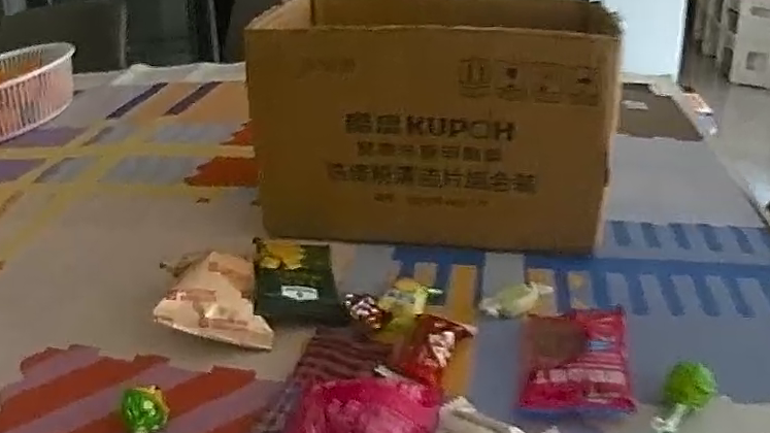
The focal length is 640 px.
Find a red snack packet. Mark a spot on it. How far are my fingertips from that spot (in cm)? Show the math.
Where the fingertips would meet: pixel (470, 426), depth ≈ 12.9 cm
Red snack packet: pixel (577, 371), depth ≈ 30.3 cm
Forward = object depth - fingertip depth = 30.3 - 12.9 = 17.4 cm
Right of the fingertips ≈ 5.4 cm
Down from the fingertips ≈ 2.2 cm
Straight-line distance = √(forward² + right² + down²) = √(17.4² + 5.4² + 2.2²) = 18.4 cm
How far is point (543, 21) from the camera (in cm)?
46.9
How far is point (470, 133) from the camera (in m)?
0.377
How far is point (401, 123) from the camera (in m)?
0.377
